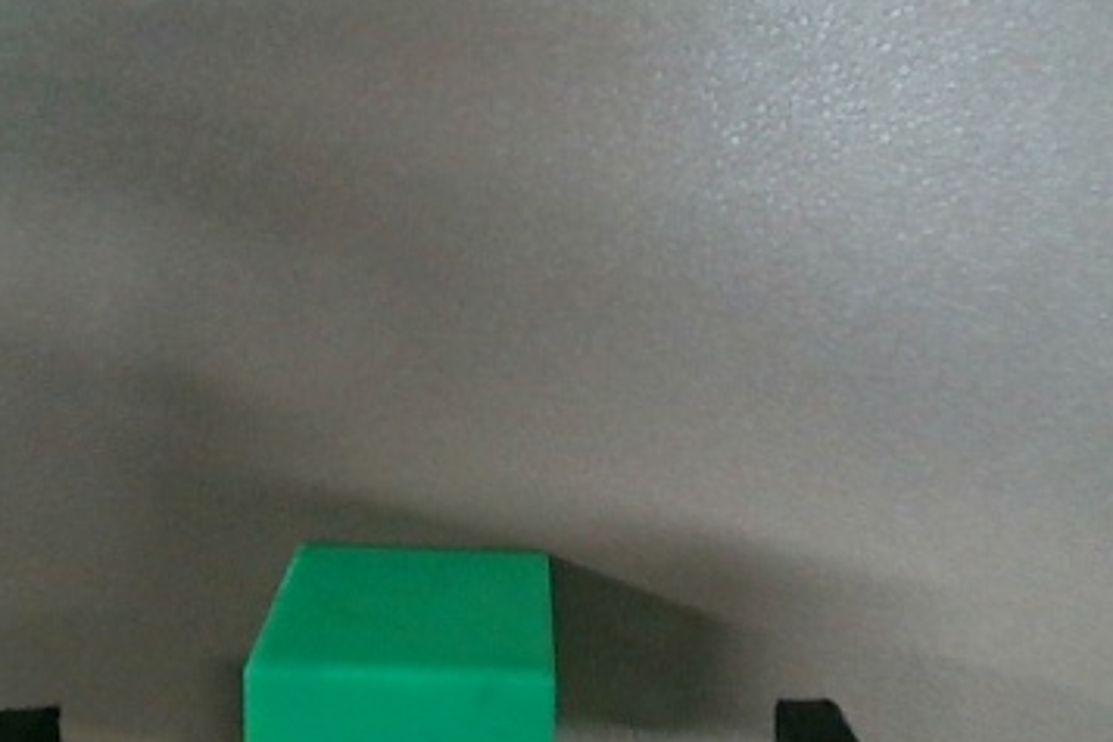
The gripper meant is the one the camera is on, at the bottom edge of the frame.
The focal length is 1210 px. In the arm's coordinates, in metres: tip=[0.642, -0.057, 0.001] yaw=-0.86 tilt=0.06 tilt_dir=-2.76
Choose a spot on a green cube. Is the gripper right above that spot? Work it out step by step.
Green cube: at (400, 678)
Where the gripper would land: (421, 724)
Error right in the image ≈ 0.000 m
Error up in the image ≈ 0.022 m
Image right, in the arm's axes = (cos(yaw), sin(yaw)) = (cos(-0.86), sin(-0.86)) = (0.652, -0.758)
Image up, in the arm's axes = (-sin(yaw), cos(yaw)) = (0.758, 0.652)
Move = error right × image right + error up × image up = 0.000 × (0.652, -0.758) + 0.022 × (0.758, 0.652) = (0.017, 0.014) m
New position = tip + move = (0.642, -0.057) + (0.017, 0.014) = (0.659, -0.043) m
Length of the move = √(0.017² + 0.014²) = 0.022 m
Lined up (within 0.02 m)? 0.022 ≥ 0.02, so no
